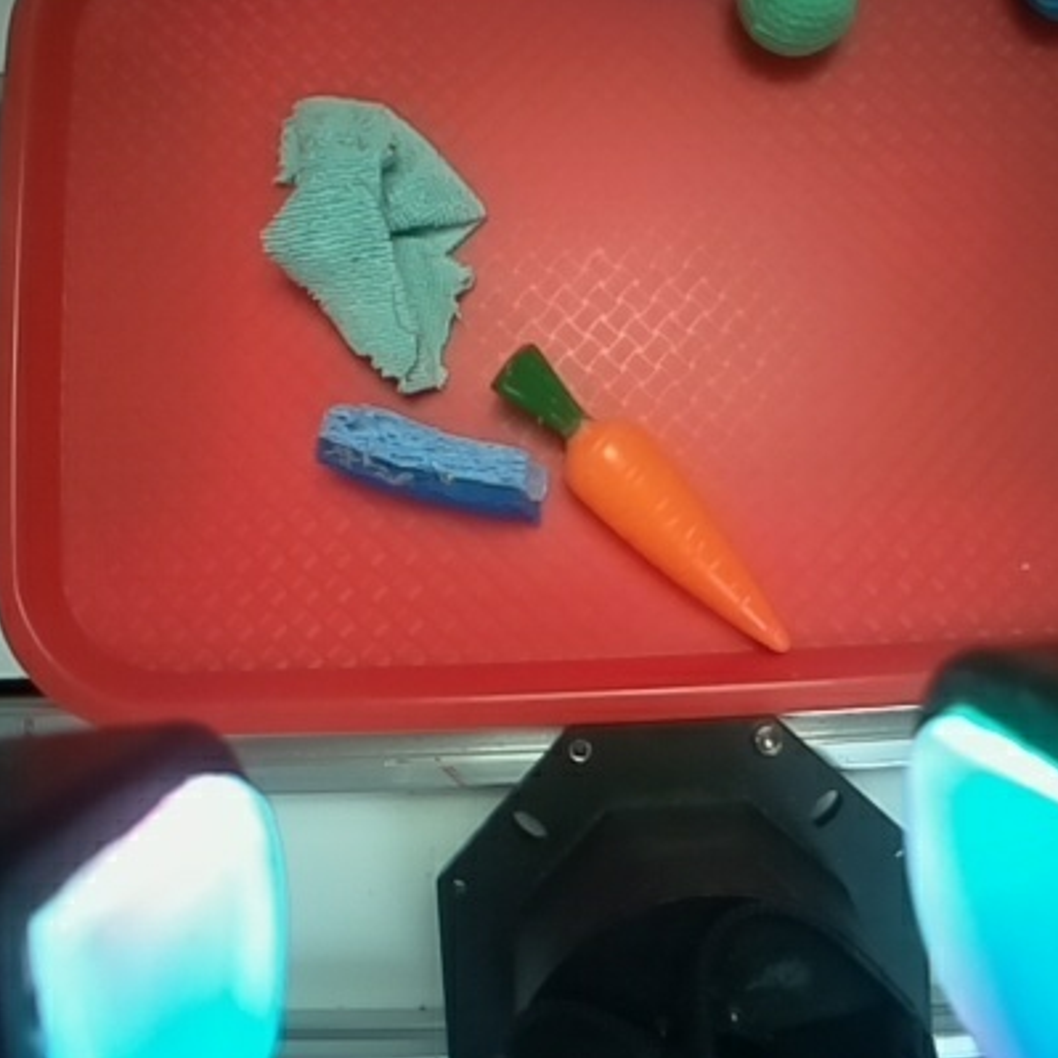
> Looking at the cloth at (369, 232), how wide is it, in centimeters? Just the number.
6.2
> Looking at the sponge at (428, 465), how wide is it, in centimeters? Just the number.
2.3
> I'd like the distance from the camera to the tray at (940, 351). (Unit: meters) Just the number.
0.292
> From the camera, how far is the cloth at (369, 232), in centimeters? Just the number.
27.8
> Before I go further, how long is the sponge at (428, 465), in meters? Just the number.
0.073
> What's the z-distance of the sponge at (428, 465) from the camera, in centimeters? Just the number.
27.1
